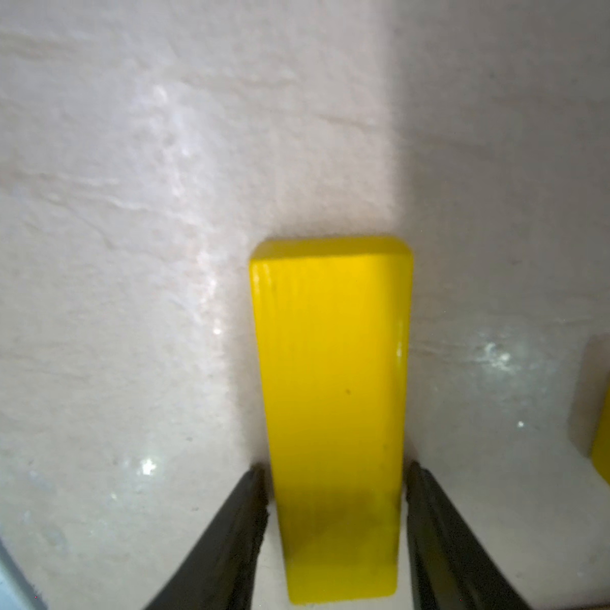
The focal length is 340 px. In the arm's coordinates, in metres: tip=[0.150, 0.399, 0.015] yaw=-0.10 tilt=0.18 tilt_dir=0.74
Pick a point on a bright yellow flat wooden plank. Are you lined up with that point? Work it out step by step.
Bright yellow flat wooden plank: pixel (330, 369)
Spot straight below the gripper: (340, 498)
Offset right in the image ≈ -0.004 m
Offset up in the image ≈ 0.043 m
Image right, in the arm's axes = (cos(yaw), sin(yaw)) = (cos(-0.10), sin(-0.10)) = (0.995, -0.100)
Image up, in the arm's axes = (-sin(yaw), cos(yaw)) = (0.100, 0.995)
Move = offset right · image right + offset up · image up = -0.004 · (0.995, -0.100) + 0.043 · (0.100, 0.995) = (0.000, 0.043) m
New position = tip + move = (0.150, 0.399) + (0.000, 0.043) = (0.150, 0.442) m
Distance to move = √(0.000² + 0.043²) = 0.043 m
Lined up (within 0.02 m)? 0.043 ≥ 0.02, so no
